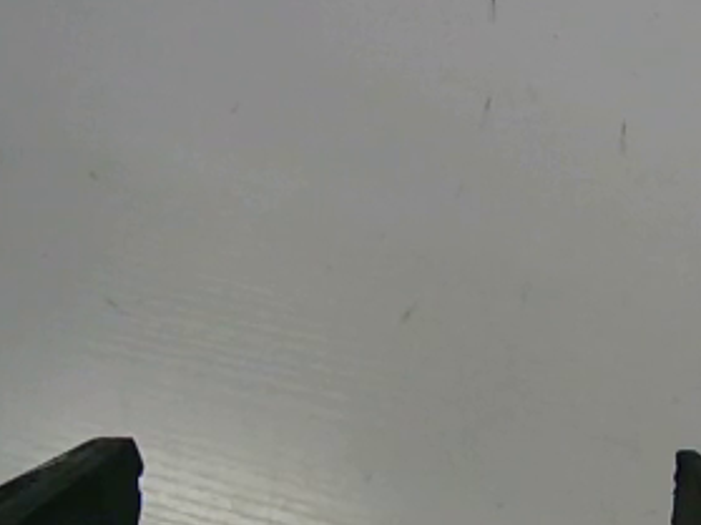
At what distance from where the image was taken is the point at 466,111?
44.1cm

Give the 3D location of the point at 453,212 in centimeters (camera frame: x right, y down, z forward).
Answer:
(4.4, -2.1, 42.3)

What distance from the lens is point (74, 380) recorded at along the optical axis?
0.39 m

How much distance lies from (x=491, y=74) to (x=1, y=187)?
8.36 inches

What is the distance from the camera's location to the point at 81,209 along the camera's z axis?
16.13 inches

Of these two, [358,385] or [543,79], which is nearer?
[358,385]

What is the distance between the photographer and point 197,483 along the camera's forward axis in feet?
1.23

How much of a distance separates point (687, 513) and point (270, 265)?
0.946 feet

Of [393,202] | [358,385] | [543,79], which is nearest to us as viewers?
[358,385]

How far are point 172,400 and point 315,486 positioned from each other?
0.211 feet

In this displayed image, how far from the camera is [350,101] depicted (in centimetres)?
43.7

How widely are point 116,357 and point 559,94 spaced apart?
22.4 cm

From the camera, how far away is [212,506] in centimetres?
37.3

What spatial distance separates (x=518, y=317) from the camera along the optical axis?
1.344 feet

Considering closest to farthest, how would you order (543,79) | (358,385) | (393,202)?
(358,385) → (393,202) → (543,79)

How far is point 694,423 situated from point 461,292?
11.3 cm

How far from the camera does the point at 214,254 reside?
0.41m

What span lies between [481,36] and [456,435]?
184 mm

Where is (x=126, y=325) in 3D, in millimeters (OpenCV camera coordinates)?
(-87, 25, 395)

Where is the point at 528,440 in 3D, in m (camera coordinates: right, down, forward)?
(0.072, 0.072, 0.391)

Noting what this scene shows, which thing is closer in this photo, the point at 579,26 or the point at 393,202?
the point at 393,202

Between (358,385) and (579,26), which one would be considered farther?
(579,26)

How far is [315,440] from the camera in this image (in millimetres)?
385
